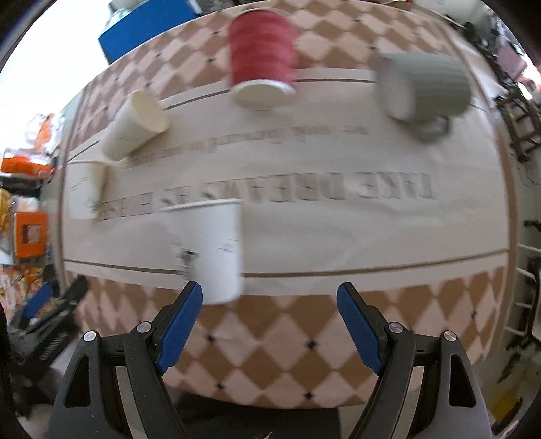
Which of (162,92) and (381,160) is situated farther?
(162,92)

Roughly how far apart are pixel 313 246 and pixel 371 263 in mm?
65

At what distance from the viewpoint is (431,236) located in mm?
184

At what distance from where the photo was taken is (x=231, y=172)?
0.22 m

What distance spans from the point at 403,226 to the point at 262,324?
190mm

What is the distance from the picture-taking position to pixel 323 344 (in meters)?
0.21

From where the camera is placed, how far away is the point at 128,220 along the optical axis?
0.25 meters

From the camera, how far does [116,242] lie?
0.844 feet

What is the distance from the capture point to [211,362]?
9.05 inches

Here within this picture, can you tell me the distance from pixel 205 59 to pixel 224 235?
285 millimetres

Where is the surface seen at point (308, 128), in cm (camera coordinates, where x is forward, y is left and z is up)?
(20.9, -4.3, 11.2)

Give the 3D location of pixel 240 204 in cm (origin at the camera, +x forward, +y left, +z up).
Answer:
(22.1, 3.0, 2.8)

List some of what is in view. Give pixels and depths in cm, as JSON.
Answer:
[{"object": "upright printed cup", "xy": [213, 250], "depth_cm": 16.5}, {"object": "tablecloth", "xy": [338, 236], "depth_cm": 20.4}]

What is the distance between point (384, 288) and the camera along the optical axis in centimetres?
19.5

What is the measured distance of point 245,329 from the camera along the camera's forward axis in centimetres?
22.1

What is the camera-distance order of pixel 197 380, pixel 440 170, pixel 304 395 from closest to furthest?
1. pixel 440 170
2. pixel 304 395
3. pixel 197 380

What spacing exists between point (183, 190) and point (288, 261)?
148 millimetres

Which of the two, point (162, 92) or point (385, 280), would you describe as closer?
point (385, 280)
